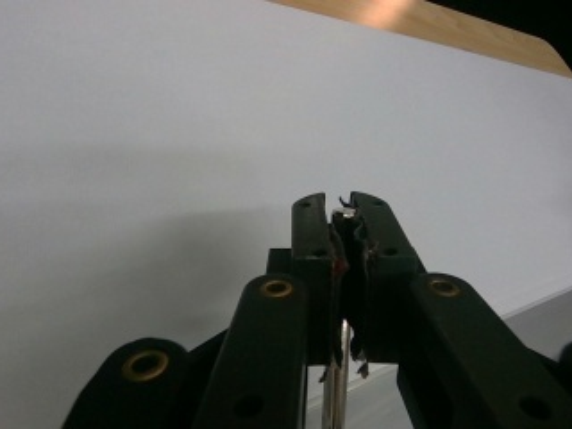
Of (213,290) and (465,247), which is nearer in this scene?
(213,290)

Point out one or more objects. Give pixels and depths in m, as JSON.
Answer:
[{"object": "thin metal pin", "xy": [333, 383], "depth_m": 0.088}]

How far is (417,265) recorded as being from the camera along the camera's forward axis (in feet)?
0.26

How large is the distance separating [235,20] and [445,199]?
5.56 inches

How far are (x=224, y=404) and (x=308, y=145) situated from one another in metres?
0.14

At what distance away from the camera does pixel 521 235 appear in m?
0.22

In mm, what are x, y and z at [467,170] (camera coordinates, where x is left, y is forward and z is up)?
(-108, 225, 26)

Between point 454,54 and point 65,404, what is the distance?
0.32 metres

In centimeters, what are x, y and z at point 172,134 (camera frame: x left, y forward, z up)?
(4.2, 14.4, 2.9)

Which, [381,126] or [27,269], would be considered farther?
[381,126]

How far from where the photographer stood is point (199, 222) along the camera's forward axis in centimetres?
13.2

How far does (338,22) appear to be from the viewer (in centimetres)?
23.9

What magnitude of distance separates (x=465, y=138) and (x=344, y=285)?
0.19m

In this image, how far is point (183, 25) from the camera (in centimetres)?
17.4

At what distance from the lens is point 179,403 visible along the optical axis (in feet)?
0.18

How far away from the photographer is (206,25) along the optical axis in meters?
0.18

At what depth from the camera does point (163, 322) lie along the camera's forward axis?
0.11 meters

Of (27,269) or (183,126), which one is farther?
(183,126)
